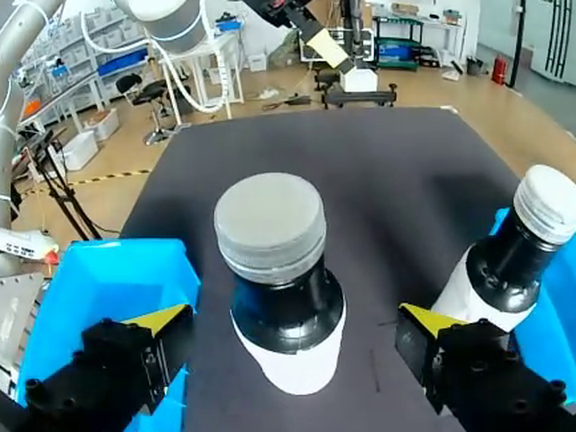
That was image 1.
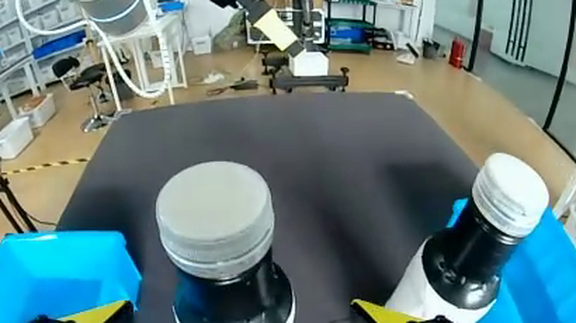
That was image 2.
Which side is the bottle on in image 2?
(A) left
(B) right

B

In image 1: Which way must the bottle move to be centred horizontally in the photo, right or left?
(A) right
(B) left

B

